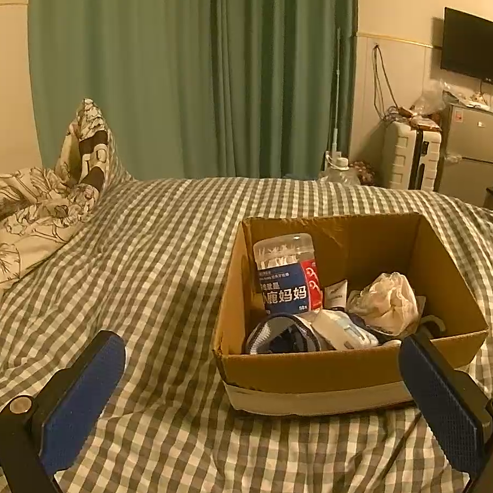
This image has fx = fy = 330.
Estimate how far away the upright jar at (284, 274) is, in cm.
31.3
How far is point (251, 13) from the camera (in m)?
1.673
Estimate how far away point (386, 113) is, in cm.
185.9
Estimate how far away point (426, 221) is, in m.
0.332
